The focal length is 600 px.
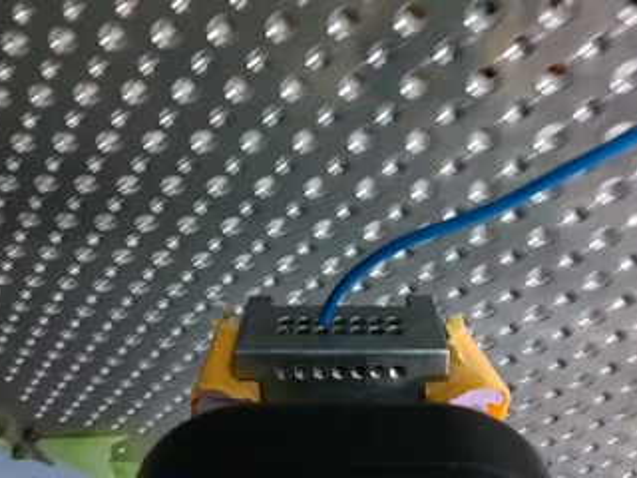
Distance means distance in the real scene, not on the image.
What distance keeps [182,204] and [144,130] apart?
0.034m

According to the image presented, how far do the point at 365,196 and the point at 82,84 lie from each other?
0.362 feet

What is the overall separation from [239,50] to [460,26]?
0.070 metres

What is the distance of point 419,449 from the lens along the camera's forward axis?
8.1 cm

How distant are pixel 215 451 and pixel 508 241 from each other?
0.164 m

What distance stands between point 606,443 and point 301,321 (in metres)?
0.221

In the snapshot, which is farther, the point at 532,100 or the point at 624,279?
the point at 624,279

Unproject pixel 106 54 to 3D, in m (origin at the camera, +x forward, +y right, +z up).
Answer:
(0.211, -0.073, 0.063)

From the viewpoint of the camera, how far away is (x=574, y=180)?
0.197m

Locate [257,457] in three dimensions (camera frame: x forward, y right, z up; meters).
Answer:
(0.080, -0.008, -0.029)

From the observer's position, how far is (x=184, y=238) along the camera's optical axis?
0.261 m

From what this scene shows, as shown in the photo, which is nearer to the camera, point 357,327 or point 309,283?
point 357,327

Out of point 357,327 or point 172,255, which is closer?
point 357,327

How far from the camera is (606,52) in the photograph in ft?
0.555

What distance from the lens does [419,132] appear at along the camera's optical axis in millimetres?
200

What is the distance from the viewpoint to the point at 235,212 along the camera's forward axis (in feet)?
0.797

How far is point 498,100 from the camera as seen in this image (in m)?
0.186

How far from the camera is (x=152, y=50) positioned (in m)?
0.205

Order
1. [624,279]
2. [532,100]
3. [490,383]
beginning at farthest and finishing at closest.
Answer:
[624,279] > [532,100] > [490,383]

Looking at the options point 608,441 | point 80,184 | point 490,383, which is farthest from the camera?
point 608,441

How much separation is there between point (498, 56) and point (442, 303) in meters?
0.107

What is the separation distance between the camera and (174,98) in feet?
0.707

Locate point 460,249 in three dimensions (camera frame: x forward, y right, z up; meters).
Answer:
(0.228, 0.054, -0.004)
